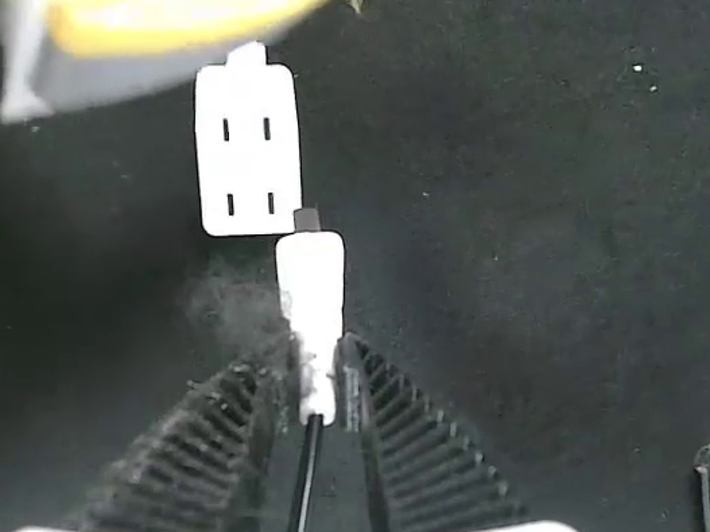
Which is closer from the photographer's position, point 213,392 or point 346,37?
point 213,392

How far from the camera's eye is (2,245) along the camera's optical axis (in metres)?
0.195

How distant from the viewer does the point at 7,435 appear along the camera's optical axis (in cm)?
20.7

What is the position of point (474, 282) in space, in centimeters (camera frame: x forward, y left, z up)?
(21.0, -4.1, -0.6)

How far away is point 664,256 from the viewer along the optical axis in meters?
0.214

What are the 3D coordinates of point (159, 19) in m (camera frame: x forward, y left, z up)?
(0.185, 0.059, 0.074)

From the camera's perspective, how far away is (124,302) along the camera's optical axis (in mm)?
201

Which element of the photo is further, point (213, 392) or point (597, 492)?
point (597, 492)

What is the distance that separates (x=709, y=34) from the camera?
20.0cm

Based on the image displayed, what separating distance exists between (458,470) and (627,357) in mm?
153

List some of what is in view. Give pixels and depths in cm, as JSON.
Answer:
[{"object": "white two-prong plug", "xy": [311, 290], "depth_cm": 13.2}, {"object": "white outlet block", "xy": [247, 152], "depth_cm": 17.7}]

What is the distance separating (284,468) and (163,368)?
56 millimetres

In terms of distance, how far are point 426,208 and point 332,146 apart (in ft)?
0.122

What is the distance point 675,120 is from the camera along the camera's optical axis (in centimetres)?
20.5

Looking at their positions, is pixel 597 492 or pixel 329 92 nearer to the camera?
pixel 329 92

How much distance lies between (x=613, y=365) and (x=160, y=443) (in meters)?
0.176

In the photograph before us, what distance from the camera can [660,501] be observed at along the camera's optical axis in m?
0.233

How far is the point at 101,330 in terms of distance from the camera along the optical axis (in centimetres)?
20.3
